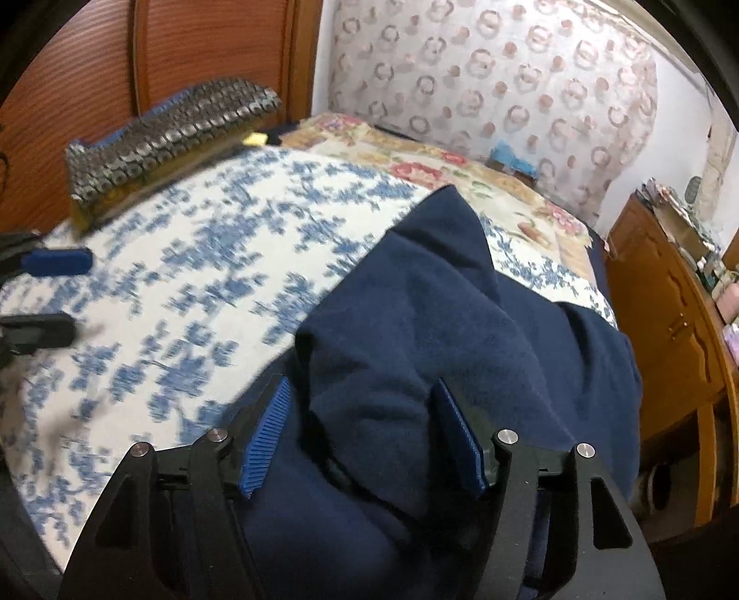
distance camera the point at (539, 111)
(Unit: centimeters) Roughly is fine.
The depth is 121 centimeters.
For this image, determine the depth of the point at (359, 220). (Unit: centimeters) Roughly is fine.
It's roughly 25 centimeters from the lens.
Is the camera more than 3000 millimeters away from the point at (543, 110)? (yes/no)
no
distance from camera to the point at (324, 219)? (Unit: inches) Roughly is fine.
It's about 10 inches away.
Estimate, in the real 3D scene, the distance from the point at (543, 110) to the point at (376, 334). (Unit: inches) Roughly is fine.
Approximately 78 inches.
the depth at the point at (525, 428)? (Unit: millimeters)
Close to 97 millimeters.
